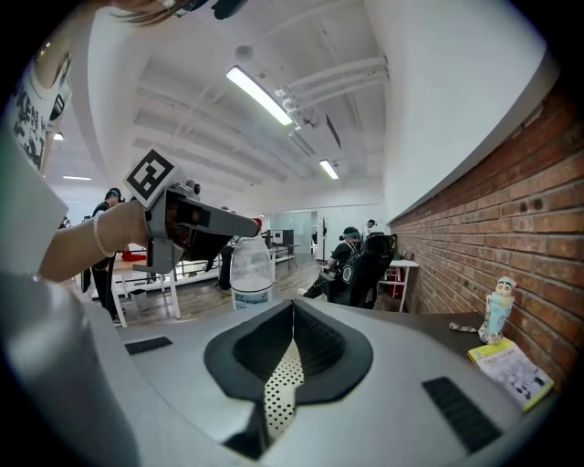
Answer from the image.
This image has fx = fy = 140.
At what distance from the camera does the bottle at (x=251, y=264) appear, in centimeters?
17.9 centimeters
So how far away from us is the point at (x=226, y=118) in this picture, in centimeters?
221.9 centimeters
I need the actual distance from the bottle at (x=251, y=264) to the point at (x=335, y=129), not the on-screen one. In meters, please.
3.308 meters
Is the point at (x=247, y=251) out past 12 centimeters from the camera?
yes
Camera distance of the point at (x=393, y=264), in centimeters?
146.7 centimeters
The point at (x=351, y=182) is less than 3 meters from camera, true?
no
